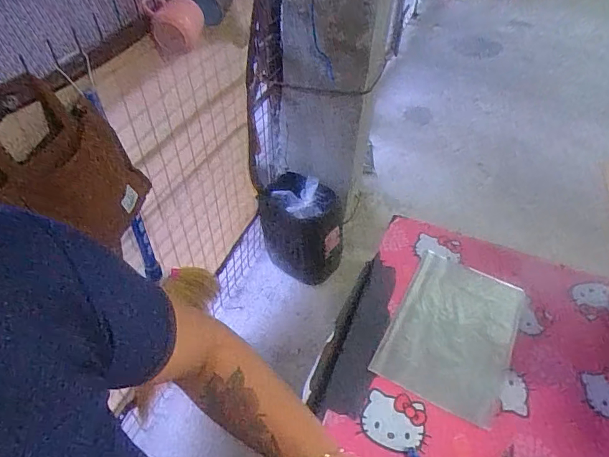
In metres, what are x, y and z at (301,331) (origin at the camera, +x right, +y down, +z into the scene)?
(-0.011, 0.398, 1.729)

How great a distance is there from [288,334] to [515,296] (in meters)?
1.12

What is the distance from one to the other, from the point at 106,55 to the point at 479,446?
90.3 centimetres

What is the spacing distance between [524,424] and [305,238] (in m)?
1.26

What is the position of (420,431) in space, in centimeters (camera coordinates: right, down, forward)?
(14.8, 26.0, 57.4)

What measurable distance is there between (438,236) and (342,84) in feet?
2.95

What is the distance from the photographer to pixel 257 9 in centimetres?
145.3

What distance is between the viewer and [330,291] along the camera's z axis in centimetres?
179.6

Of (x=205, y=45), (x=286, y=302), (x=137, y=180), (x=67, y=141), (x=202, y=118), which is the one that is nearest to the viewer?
(x=67, y=141)

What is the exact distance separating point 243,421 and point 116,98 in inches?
30.69

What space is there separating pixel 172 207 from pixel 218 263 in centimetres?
40.1

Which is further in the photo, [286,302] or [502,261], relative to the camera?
[286,302]

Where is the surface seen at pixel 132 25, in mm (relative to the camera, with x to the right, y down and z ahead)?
(-344, -408, 898)

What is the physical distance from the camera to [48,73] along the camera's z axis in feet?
2.46

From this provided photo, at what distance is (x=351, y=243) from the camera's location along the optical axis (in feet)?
7.12

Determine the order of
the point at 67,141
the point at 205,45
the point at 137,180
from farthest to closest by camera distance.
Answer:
the point at 205,45 > the point at 137,180 > the point at 67,141

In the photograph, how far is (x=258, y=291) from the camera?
186.4cm

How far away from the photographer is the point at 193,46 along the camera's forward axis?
1.03 m

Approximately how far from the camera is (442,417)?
58.6cm

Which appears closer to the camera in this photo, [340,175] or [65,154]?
[65,154]

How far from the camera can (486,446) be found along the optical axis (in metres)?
0.56

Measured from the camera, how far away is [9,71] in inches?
27.20

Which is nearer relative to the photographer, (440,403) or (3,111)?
(440,403)
